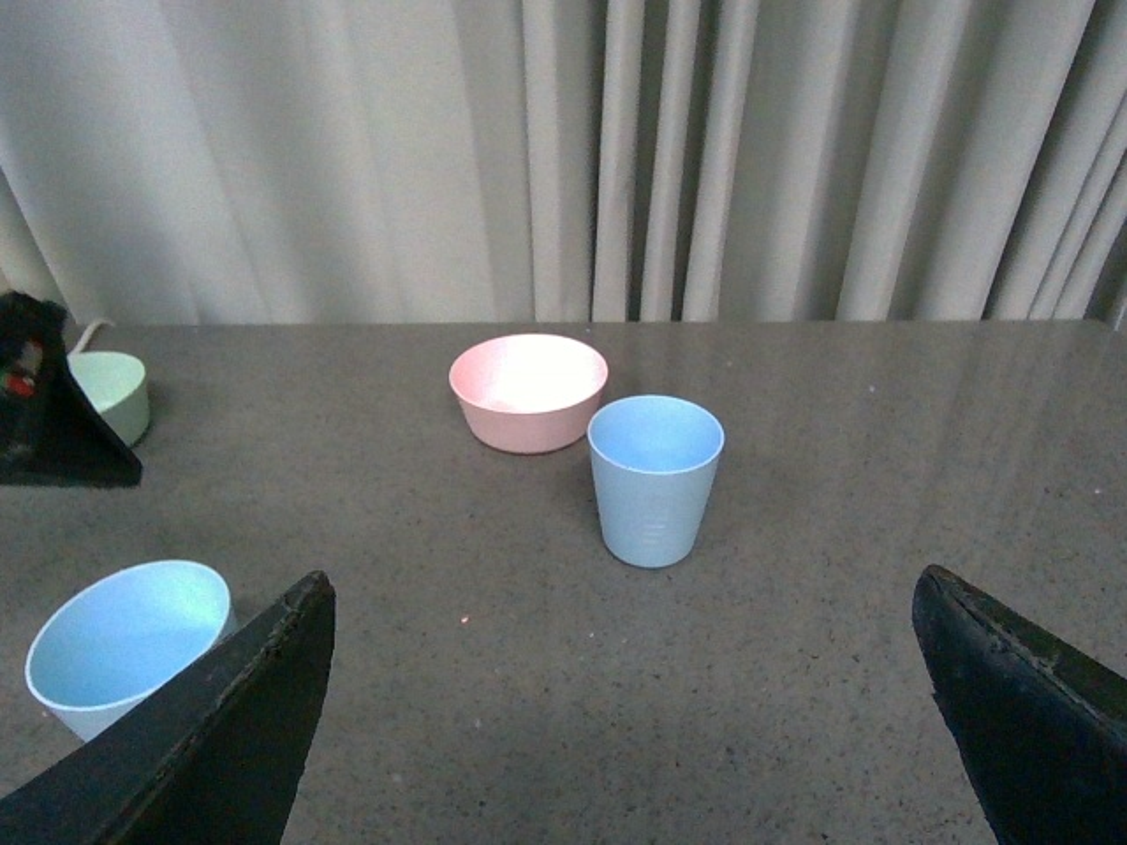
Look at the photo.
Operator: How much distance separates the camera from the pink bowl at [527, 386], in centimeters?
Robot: 58.9 cm
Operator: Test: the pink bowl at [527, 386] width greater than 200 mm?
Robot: No
